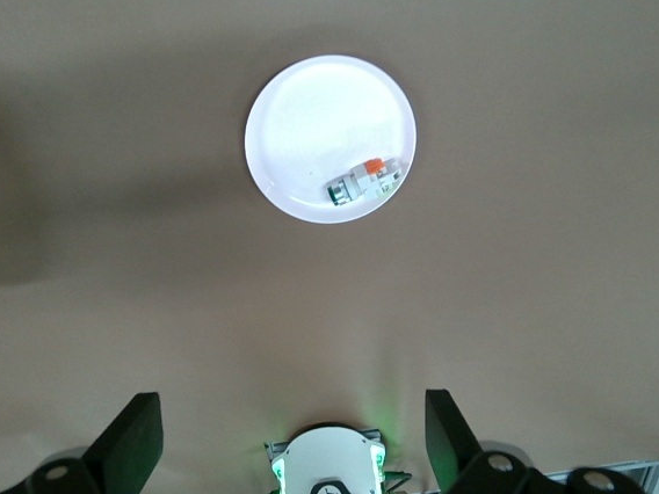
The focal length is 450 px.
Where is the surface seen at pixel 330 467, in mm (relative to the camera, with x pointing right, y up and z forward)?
(1, -328, 672)

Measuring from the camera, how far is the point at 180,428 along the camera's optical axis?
70.1cm

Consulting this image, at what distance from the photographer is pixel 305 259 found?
0.569 metres

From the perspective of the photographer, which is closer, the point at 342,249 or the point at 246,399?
the point at 342,249

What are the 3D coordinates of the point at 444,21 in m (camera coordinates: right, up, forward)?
(0.116, 0.227, 0.446)

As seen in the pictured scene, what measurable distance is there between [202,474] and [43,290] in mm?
416

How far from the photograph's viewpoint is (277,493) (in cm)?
79.9

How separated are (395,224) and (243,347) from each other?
27.3 cm

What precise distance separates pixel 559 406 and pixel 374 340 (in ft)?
1.181

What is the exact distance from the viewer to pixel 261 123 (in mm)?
474

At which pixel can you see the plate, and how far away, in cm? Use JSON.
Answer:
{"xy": [303, 118], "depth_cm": 47.8}

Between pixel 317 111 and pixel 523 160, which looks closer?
pixel 317 111

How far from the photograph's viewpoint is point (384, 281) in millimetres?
596

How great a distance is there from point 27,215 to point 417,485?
2.507 feet

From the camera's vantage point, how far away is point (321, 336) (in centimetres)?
63.3

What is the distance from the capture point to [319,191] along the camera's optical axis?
1.712 ft

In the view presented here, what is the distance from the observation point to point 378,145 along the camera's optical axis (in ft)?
1.642

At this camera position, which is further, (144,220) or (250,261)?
(250,261)
